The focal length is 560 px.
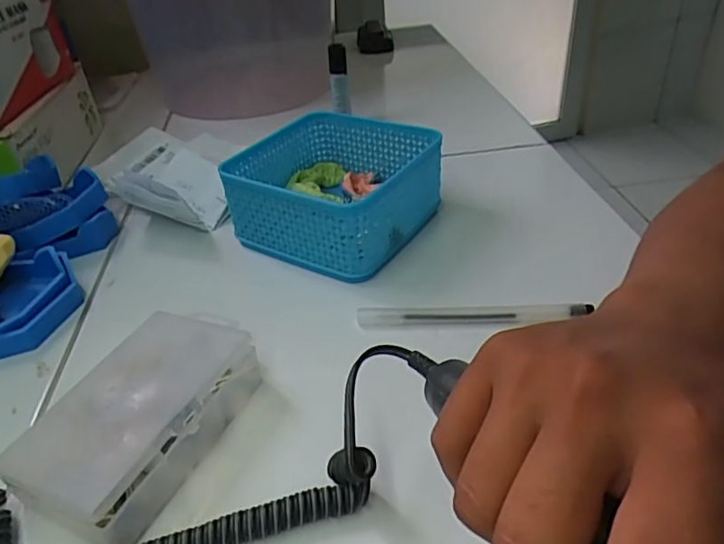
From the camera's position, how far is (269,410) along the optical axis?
307mm

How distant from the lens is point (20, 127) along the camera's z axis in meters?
0.46

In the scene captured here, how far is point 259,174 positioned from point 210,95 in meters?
0.45

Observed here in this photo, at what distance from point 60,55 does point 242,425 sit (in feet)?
1.51

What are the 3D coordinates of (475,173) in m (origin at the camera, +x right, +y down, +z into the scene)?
(0.101, -0.088, 0.500)

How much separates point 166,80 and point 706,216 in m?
0.74

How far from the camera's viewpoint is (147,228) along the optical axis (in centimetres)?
46.5

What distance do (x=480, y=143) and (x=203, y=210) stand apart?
0.73 m

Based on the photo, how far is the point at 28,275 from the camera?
1.299 ft

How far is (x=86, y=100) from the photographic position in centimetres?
60.5

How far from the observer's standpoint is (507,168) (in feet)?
1.68

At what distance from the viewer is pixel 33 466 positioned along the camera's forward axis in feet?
0.81

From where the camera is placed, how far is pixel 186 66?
774mm

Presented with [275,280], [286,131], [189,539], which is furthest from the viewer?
[286,131]

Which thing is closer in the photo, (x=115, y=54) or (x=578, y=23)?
(x=115, y=54)

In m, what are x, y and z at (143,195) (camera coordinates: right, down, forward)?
(-0.172, -0.060, 0.433)

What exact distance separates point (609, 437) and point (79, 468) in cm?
21.7

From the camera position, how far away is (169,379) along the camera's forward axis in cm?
28.4

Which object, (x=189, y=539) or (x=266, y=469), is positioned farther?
(x=266, y=469)

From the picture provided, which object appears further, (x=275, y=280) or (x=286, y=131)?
(x=286, y=131)

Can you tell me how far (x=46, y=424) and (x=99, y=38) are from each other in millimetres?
692

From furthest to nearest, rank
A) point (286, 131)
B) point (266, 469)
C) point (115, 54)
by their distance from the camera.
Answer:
point (115, 54) > point (286, 131) > point (266, 469)

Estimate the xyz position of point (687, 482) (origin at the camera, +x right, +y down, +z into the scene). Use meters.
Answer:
(0.077, 0.049, 0.134)
